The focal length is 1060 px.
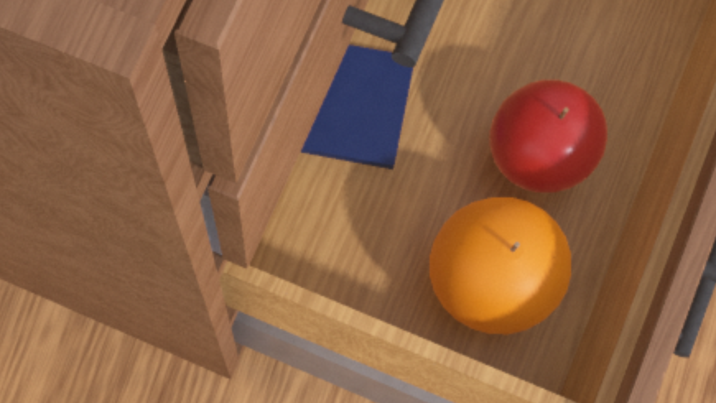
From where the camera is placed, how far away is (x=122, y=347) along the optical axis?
2.359ft

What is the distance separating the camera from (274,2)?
302 millimetres

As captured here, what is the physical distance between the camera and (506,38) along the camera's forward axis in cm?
65.1

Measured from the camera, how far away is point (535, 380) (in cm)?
59.2

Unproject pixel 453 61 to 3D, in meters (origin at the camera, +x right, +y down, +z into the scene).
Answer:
(0.055, -0.081, 0.645)

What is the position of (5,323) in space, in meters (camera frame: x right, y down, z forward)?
(-0.246, 0.084, 0.718)

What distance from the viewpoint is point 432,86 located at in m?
0.639

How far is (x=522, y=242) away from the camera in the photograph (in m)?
0.545

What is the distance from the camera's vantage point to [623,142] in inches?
25.06

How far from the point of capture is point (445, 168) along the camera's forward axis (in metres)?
0.625

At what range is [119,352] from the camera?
71.8cm
